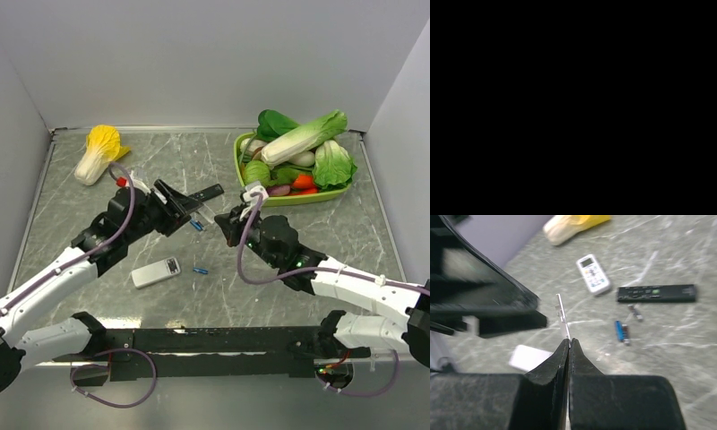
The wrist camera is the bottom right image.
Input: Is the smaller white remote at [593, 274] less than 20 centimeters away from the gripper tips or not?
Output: no
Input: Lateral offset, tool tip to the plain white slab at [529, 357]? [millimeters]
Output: 99 millimeters to the left
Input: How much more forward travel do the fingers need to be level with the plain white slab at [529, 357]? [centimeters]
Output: around 10.5 centimeters
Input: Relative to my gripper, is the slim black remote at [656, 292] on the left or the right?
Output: right
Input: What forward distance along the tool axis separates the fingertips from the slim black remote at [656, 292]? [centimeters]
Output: around 19.3 centimeters
